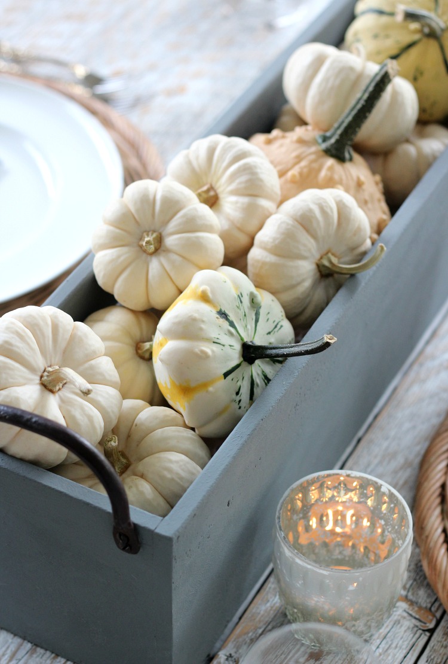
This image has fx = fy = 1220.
<question>need width of the cream colored pumpkin at (x=221, y=349)
Tell me briefly.</question>
<answer>8.5 cm, roughly.</answer>
<question>What is the real-world size of the dark green curled stem at (x=356, y=115) at its longest? Tell me briefly.</question>
<answer>That's around 7.5 cm.</answer>
<question>For a two-finger grasp, how wide is the mercury glass votive holder? Tell me briefly.</question>
<answer>That'd be about 7.6 cm.</answer>
<question>Can I get the width of the small white gourd at (x=149, y=456)? Tell me briefly.</question>
<answer>My estimate is 8.5 cm.</answer>
<question>Quick one: depth of the small white gourd at (x=149, y=456)? Tell me briefly.</question>
<answer>Around 65.9 cm.</answer>
<question>At what distance from the camera does the mercury glass votive holder appear? Tell me briefly.</question>
<answer>The mercury glass votive holder sits about 71.5 cm away.</answer>
